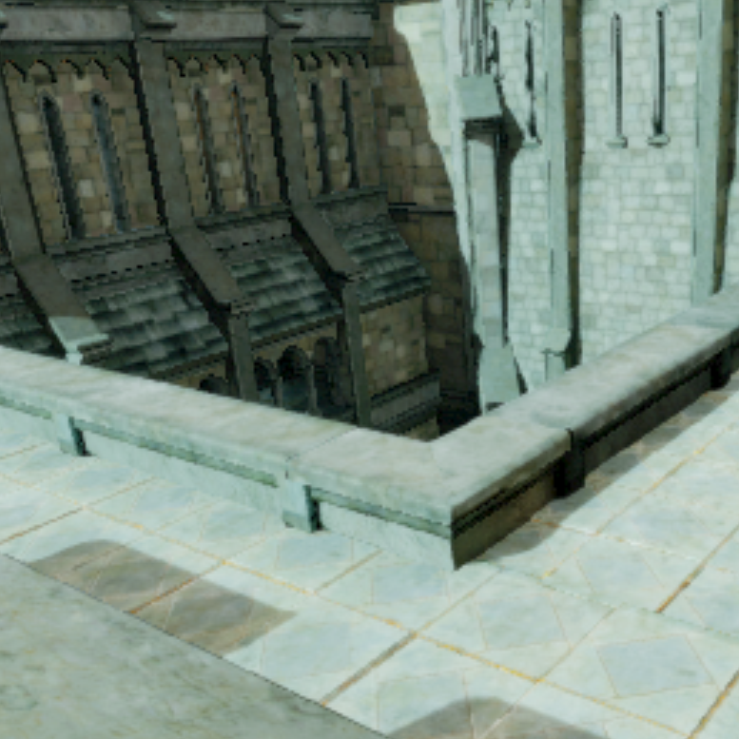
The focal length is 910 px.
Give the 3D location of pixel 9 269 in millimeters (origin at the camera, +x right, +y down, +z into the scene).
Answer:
(-6073, -1619, 16920)

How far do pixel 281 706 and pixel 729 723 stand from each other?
3230 millimetres

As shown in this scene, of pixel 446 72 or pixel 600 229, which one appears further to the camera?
pixel 446 72

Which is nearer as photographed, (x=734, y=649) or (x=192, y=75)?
(x=734, y=649)

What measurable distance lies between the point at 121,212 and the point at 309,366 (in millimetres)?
5032

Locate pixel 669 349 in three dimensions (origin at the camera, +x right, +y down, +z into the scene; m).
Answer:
(2.98, -0.18, 8.74)

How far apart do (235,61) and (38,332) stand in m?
7.13

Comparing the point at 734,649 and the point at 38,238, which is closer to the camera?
the point at 734,649

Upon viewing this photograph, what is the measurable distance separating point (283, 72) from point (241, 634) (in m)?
16.8

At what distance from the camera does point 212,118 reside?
19701mm

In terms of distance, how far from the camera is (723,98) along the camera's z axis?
1708 centimetres

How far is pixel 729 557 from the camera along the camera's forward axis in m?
5.97

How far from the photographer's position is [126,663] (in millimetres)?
2400

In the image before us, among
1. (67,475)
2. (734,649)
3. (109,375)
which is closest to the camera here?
(734,649)

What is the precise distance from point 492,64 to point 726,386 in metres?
13.5

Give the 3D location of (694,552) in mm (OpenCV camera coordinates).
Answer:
(2291, 1289, 6075)

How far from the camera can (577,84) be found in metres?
19.5

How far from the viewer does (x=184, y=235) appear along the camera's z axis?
1903 cm

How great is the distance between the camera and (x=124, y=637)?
8.37 ft

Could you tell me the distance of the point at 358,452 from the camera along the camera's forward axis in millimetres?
7021

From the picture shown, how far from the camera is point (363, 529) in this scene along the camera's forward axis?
677 centimetres

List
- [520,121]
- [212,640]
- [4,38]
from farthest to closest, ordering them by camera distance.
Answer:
[520,121]
[4,38]
[212,640]

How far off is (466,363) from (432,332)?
1.33 meters
